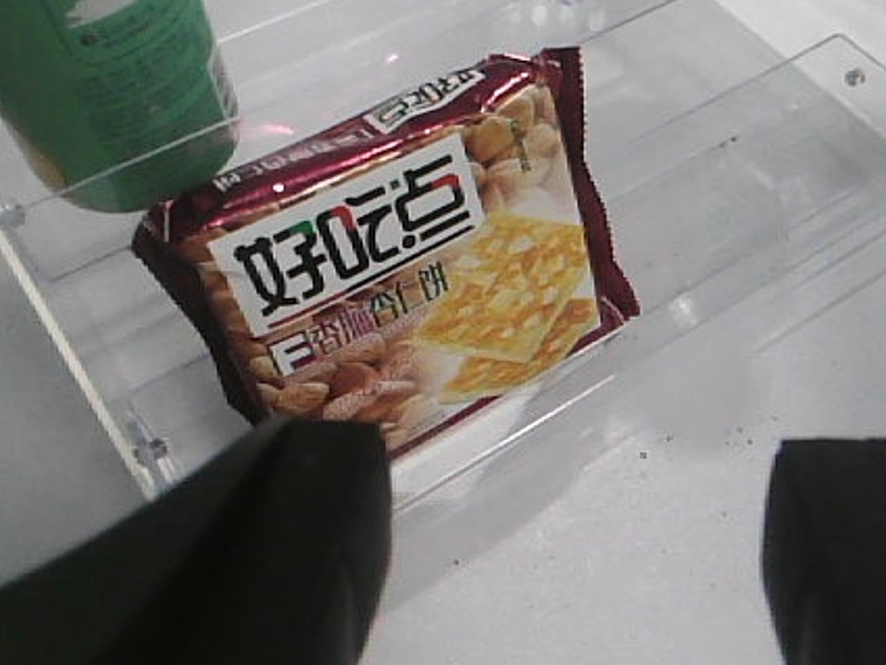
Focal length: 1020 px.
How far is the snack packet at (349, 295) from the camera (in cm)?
33.3
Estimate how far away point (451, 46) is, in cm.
52.1
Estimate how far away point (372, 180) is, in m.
0.303
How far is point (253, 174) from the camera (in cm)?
29.9
